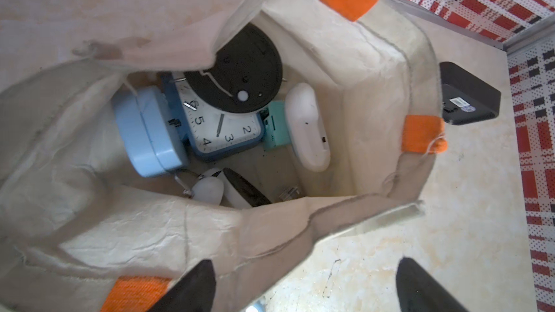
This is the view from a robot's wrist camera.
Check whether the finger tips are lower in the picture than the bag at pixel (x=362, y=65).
yes
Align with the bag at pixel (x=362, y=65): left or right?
right
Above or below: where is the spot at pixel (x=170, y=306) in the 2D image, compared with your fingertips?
below
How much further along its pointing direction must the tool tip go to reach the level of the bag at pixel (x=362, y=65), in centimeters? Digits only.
19.0
